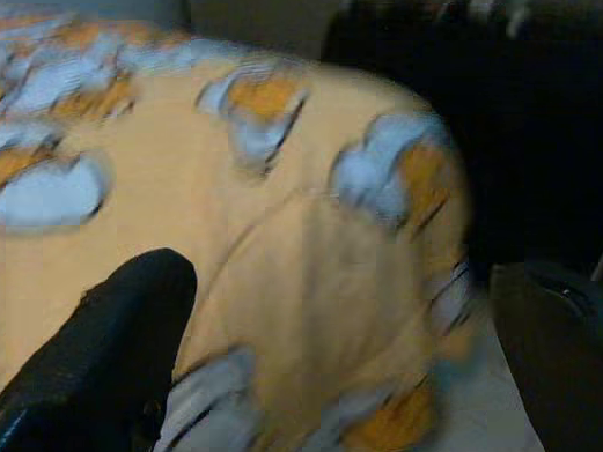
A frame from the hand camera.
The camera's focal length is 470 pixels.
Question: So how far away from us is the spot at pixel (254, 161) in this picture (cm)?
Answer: ~44.4 cm

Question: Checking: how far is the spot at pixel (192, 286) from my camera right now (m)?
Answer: ~0.098 m

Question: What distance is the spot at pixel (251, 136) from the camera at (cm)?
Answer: ~47.5 cm

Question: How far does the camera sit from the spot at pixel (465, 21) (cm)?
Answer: ~98.6 cm

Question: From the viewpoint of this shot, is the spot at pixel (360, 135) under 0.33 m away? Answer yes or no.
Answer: no

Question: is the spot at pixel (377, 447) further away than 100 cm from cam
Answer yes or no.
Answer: no

